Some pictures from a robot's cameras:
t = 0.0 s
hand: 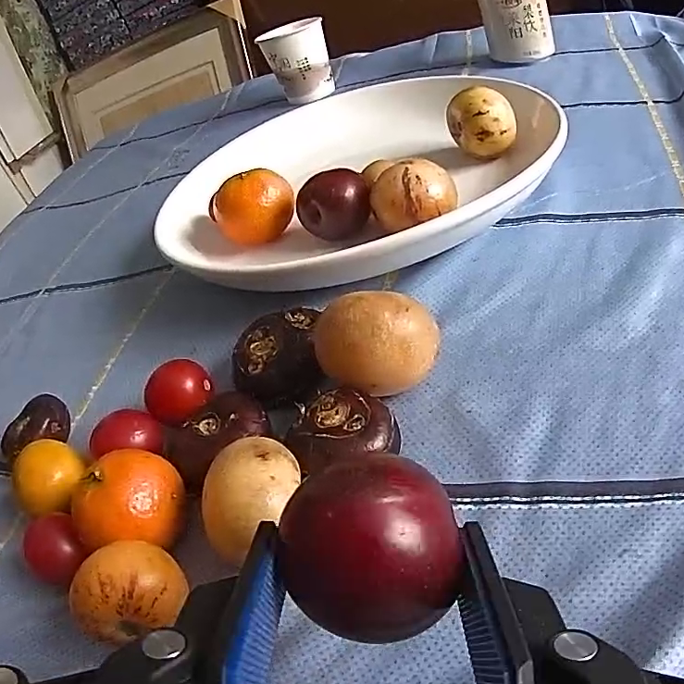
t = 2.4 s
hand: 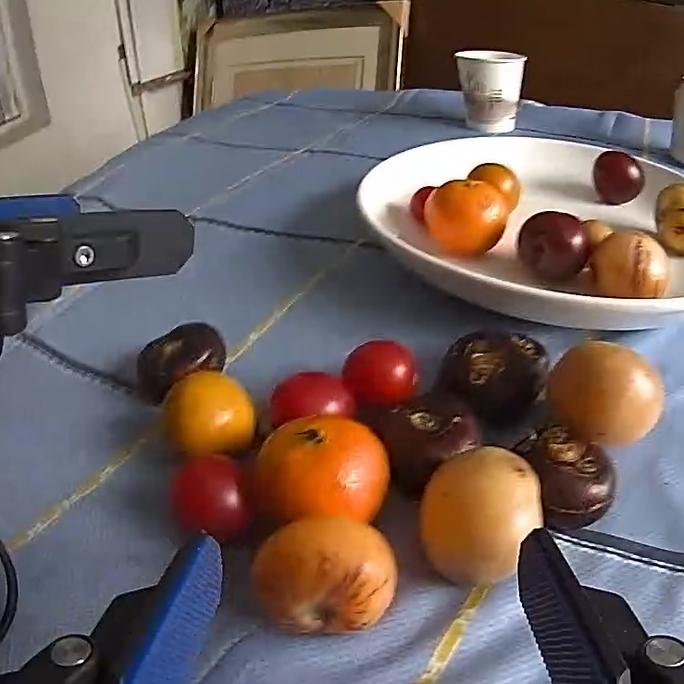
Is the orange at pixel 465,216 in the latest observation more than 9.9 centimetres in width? no
